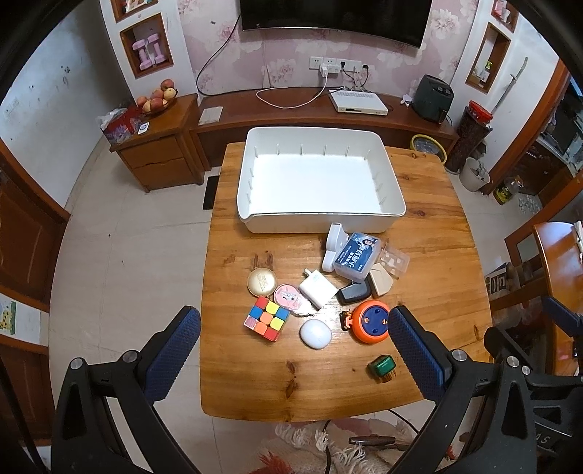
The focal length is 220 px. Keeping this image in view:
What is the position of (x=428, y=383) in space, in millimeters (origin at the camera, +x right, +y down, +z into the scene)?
(53, 54, 63)

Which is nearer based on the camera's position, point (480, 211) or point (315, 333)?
point (315, 333)

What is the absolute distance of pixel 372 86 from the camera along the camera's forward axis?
1.191 metres

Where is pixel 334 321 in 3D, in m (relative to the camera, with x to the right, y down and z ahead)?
(0.075, 0.137, 0.376)

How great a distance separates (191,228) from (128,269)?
0.483 m

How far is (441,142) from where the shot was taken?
3.813 feet

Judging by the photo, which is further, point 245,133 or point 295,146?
point 245,133

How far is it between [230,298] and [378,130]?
4.093 ft

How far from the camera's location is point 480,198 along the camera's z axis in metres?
1.326

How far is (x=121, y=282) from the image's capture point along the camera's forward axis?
1039 mm

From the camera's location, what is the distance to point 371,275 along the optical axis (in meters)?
0.385

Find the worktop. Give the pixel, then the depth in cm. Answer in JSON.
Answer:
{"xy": [430, 233], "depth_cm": 45.5}

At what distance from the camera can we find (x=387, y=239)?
44.4 centimetres

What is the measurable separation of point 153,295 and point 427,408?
61.94 inches

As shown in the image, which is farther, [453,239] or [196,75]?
[196,75]

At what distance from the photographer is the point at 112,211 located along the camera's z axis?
1242 millimetres

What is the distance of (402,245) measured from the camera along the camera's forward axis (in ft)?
1.443

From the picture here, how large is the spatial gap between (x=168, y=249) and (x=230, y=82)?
3.664 feet
